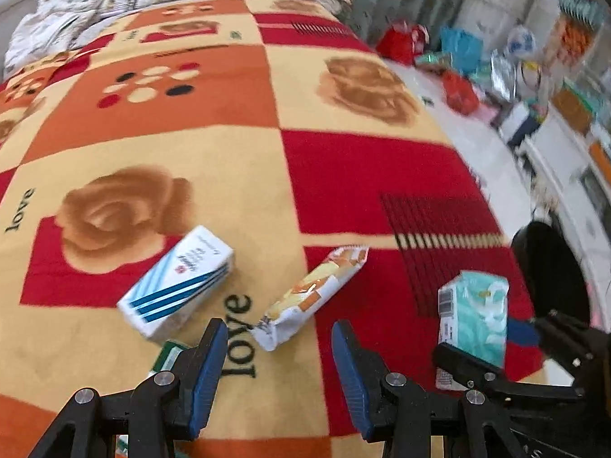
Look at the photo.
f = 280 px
[request] what sideways direction should the blue-striped white box at pixel [179, 282] move in to be centred in the image horizontally?
Options: right | left
[reply] right
[request] quick one: does the blue-striped white box at pixel [179, 282] move right or left to get to the snack wrapper?
Options: left | right
[reply] right
[request] is a 4 centimeters opening between the fingers too small for the snack wrapper?
Options: No | Yes
[reply] No
